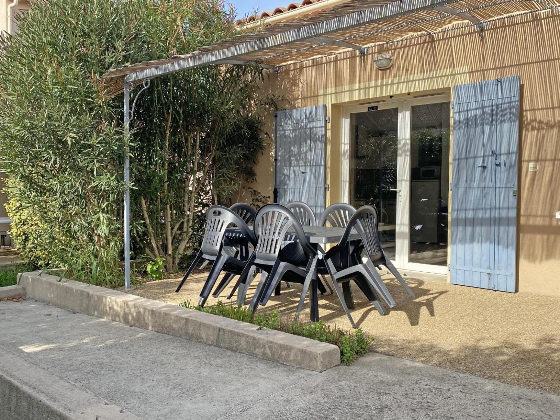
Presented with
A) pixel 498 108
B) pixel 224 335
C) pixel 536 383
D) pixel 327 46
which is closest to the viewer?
pixel 536 383

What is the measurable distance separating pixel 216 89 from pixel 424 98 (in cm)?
267

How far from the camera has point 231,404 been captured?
2.82 meters

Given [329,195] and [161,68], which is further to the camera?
[329,195]

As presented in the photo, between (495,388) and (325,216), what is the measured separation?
307cm

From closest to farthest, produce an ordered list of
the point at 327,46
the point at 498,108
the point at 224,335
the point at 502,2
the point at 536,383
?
the point at 536,383, the point at 224,335, the point at 502,2, the point at 498,108, the point at 327,46

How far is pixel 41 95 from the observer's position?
5.48 meters

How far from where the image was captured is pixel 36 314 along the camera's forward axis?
5.28 meters

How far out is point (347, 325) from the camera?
423 centimetres

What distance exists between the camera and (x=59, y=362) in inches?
145

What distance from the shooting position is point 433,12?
5.16 meters

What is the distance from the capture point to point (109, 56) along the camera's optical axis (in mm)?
5475

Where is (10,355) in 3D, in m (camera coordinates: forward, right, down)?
(3.05, -1.58, 0.85)

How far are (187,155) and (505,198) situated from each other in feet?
12.6

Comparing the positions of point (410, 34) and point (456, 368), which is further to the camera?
point (410, 34)

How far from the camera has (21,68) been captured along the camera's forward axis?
222 inches

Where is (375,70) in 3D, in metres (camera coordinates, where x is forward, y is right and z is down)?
(6.55, 1.21, -1.76)

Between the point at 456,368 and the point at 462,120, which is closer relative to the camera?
the point at 456,368

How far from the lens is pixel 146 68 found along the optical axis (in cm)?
522

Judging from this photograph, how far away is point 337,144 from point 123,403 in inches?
197

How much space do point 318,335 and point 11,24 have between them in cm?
937

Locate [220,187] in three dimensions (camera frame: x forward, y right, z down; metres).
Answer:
(7.36, -0.84, -0.32)

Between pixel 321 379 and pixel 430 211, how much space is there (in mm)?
3666
